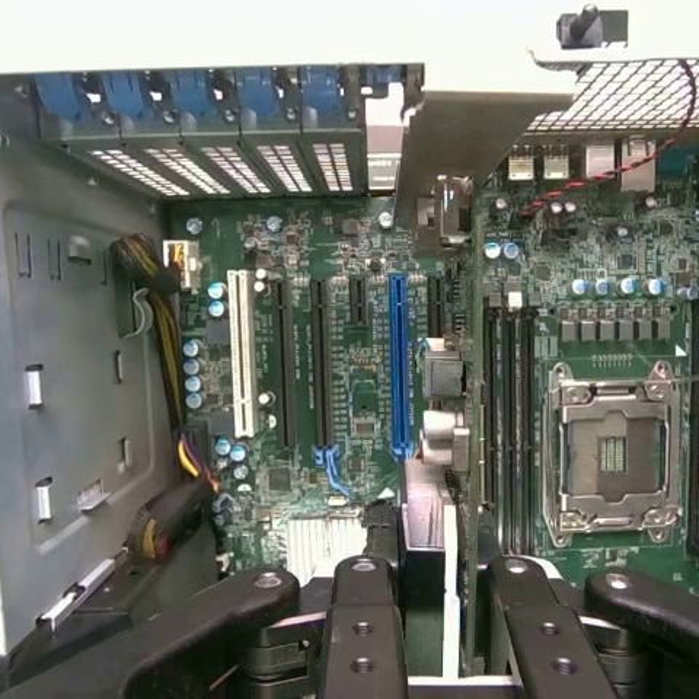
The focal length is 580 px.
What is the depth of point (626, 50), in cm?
15.4
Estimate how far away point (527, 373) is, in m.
0.31
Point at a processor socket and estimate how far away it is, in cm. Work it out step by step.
Position in the image: (610, 457)
Endpoints: (611, 380), (611, 530)
Span in the image = 530 − 380 = 150 px
Physical span ≈ 8.3 cm
Distance = focal length × physical span ÷ span in the image = 580 × 8.3 ÷ 150 = 32.1 cm
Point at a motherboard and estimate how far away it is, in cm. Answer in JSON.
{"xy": [589, 328], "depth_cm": 30.6}
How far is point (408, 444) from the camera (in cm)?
30.4
